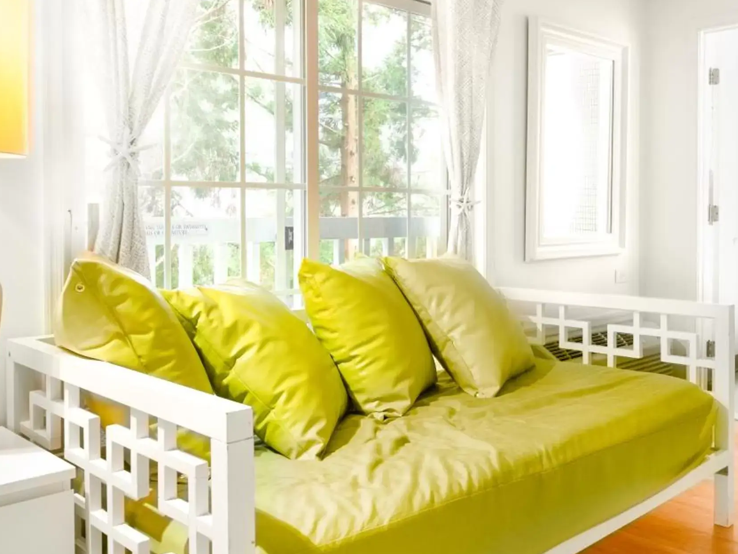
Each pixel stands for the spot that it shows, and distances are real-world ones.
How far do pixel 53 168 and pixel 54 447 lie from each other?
744 millimetres

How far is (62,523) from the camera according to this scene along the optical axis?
62.6 inches

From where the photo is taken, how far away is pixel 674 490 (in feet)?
7.96

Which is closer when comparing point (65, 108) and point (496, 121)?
point (65, 108)

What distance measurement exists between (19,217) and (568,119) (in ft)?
9.01

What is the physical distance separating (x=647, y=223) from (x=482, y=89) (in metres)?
1.73

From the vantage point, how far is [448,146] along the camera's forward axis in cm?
319

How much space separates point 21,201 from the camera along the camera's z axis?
2.11 metres

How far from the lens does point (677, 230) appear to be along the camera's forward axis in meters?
4.30

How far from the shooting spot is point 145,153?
7.91 ft

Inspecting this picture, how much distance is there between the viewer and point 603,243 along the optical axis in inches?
163

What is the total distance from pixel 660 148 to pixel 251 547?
148 inches

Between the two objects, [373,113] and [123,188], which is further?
[373,113]

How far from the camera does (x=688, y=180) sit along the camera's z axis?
13.9 ft

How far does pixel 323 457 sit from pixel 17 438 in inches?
27.6

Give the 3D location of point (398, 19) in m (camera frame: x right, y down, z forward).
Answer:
(0.12, -1.05, 3.18)

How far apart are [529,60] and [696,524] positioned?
6.95 feet

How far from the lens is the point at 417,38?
10.7 feet

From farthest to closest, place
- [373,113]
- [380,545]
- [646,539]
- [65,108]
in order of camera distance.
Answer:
[373,113]
[646,539]
[65,108]
[380,545]

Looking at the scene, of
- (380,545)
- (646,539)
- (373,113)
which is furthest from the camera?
(373,113)

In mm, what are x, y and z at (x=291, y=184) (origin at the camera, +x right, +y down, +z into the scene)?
(-271, -331, 2817)

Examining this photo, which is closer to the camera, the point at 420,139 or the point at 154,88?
the point at 154,88

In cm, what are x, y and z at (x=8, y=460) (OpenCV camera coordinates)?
(-73, 37, 167)
